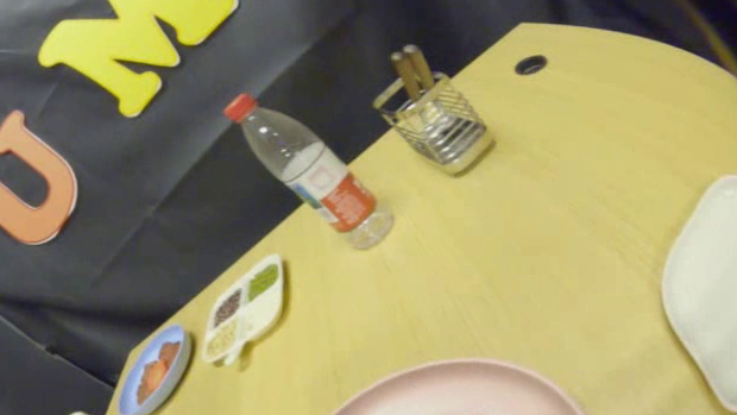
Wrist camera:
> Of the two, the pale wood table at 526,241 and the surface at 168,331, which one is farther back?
the surface at 168,331
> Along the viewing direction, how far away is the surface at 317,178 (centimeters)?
around 39.9 centimeters
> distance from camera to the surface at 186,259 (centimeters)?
around 78.1 centimeters
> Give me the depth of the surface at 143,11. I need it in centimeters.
around 58.1 centimeters
